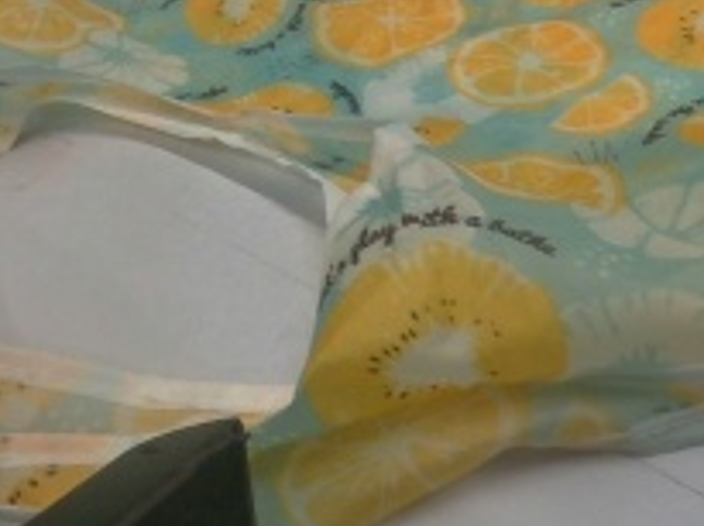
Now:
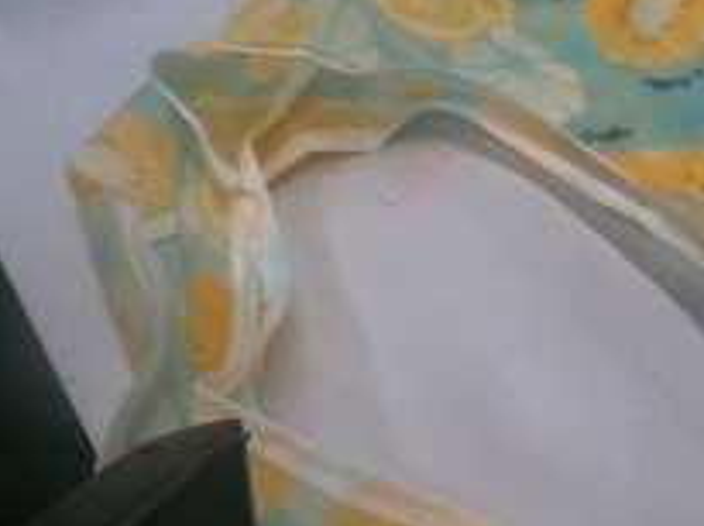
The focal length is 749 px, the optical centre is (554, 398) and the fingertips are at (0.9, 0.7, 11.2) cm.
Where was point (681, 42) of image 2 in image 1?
[264, 17]
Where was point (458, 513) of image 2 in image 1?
[47, 359]
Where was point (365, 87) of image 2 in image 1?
out of view
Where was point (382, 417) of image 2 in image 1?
[13, 337]
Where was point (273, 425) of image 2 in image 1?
out of view
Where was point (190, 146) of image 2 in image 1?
out of view
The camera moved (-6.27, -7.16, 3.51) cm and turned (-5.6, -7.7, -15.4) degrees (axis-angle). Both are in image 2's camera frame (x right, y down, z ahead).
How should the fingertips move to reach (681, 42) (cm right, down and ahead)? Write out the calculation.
Match in image 1: (264, 17)
Lens distortion: small
Corrected for the turn = (264, 17) rotated by (5.6, 7.7, 15.4) degrees = (482, -118)
Shift in x = 482 − 681 = -199 px
Pixels from centre = 482 − 554 = -72 px
Depth = (focal length × move right − pixels from centre × move ahead) ÷ shift = (749 × (-6.27) − (-72) × 3.51) ÷ (-199) = (-4696.23 − (-252.72)) ÷ (-199) = -4443.51 ÷ (-199) = 22.3 cm
Right of the camera = (x − centre x) × depth ÷ focal length = (681 − 554) × 22.3 ÷ 749 = 3.8 cm
Down from the camera = (y − centre y) × depth ÷ focal length = (42 − 398) × 22.3 ÷ 749 = -10.6 cm
Offset = (right, down, depth) − fingertips = (3.8, -10.6, 22.3) − (0.9, 0.7, 11.2) = (2.9, -11.3, 11.1) cm
Would closing now pinch that exact spot? no
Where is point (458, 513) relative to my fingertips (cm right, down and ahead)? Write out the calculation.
Match in image 1: (47, 359)
Lens distortion: small
Corrected for the turn = (47, 359) rotated by (5.6, 7.7, 15.4) degrees = (210, 178)
Shift in y = 178 − 513 = -335 px
Pixels from centre = 178 − 398 = -220 px
Depth = (focal length × move down − pixels from centre × move ahead) ÷ shift = (749 × (-7.16) − (-220) × 3.51) ÷ (-335) = (-5362.84 − (-772.2)) ÷ (-335) = -4590.64 ÷ (-335) = 13.7 cm
Right of the camera = (x − centre x) × depth ÷ focal length = (458 − 554) × 13.7 ÷ 749 = -1.8 cm
Down from the camera = (y − centre y) × depth ÷ focal length = (513 − 398) × 13.7 ÷ 749 = 2.1 cm
Offset = (right, down, depth) − fingertips = (-1.8, 2.1, 13.7) − (0.9, 0.7, 11.2) = (-2.7, 1.4, 2.5) cm
Would closing now pinch that exact spot? no
